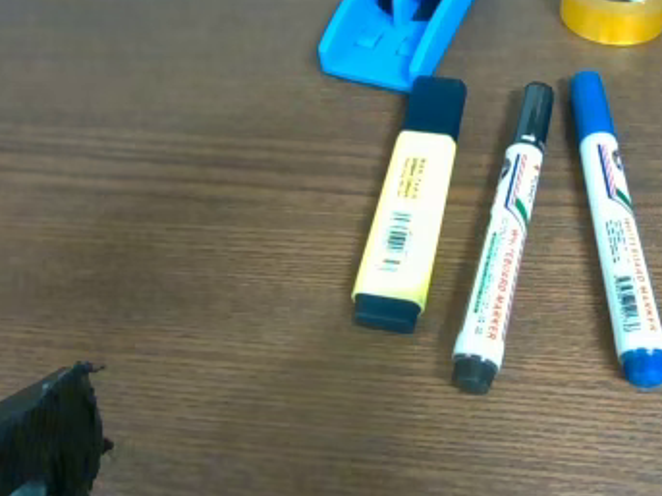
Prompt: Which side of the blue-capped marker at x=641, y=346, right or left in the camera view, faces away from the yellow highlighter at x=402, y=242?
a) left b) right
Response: b) right

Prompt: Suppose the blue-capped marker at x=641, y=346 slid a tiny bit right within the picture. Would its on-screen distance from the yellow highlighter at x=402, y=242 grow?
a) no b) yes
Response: b) yes

